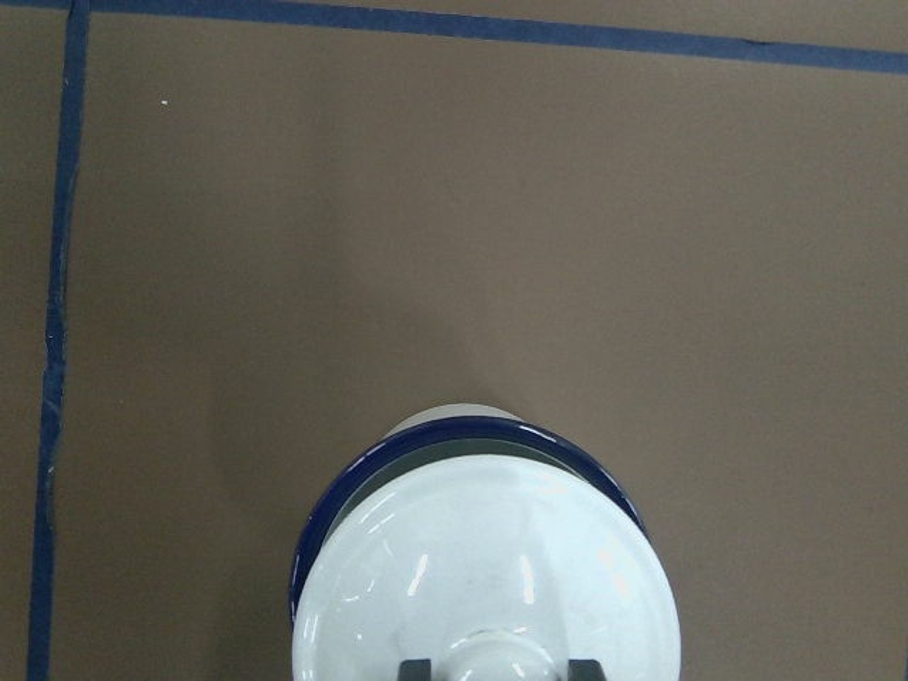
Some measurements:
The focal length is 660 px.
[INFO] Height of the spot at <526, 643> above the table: 15 cm
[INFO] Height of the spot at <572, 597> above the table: 14 cm
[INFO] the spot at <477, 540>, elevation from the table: 14 cm
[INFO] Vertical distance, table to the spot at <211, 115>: 0 cm
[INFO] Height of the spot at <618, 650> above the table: 14 cm
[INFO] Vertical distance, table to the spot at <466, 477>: 13 cm
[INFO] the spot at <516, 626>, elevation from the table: 14 cm
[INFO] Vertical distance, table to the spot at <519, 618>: 14 cm
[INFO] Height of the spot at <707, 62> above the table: 0 cm
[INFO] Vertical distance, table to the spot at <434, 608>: 14 cm
